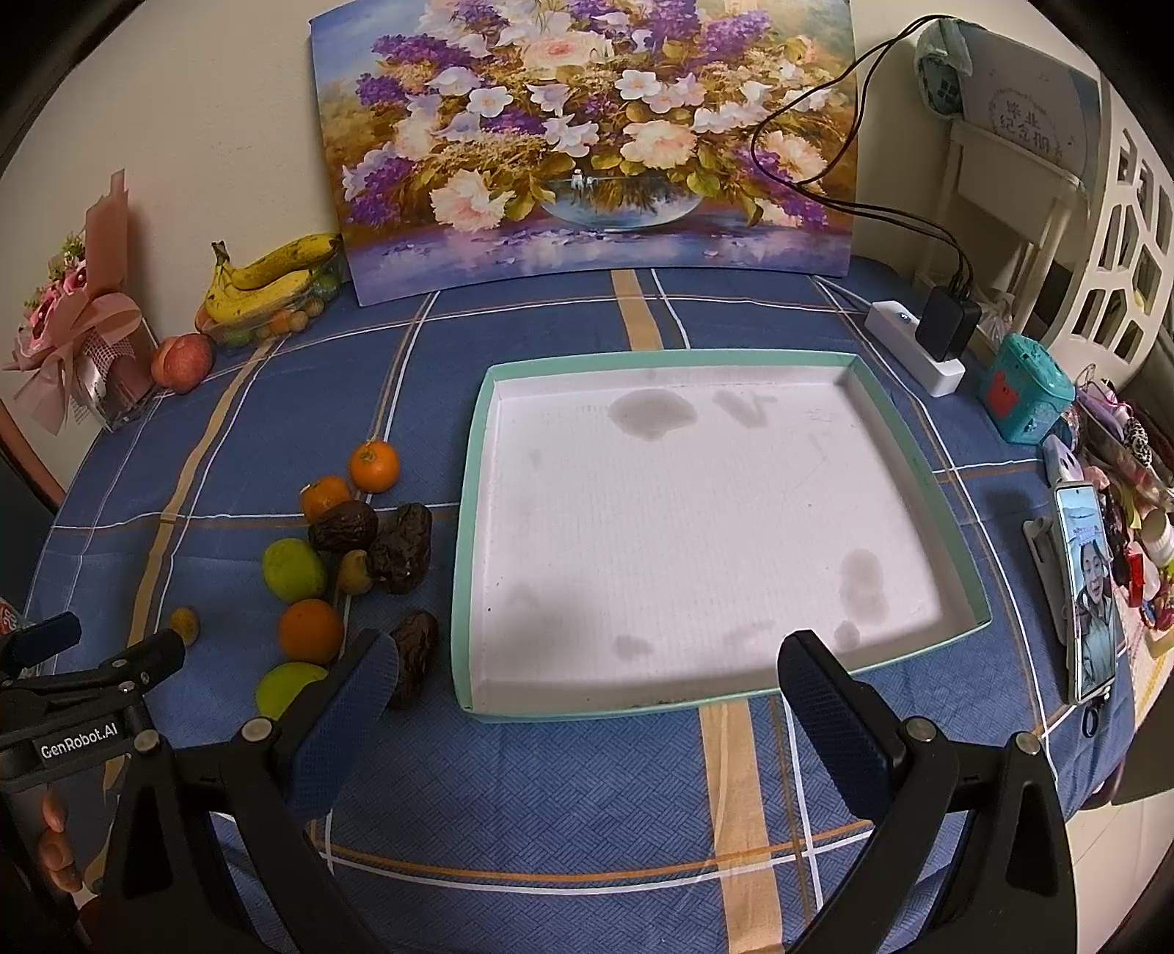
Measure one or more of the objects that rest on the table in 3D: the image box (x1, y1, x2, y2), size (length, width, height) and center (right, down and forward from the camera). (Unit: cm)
green fruit: [263, 538, 327, 604]; [4.2, 3.7, 3.0]; [-17.0, 5.6, 22.5] cm
dark brown dried date: [368, 503, 432, 594]; [5.2, 3.2, 2.7]; [-10.1, 3.9, 23.6] cm
orange fruit: [349, 440, 401, 494]; [3.0, 2.8, 2.6]; [-13.8, -0.5, 27.3] cm

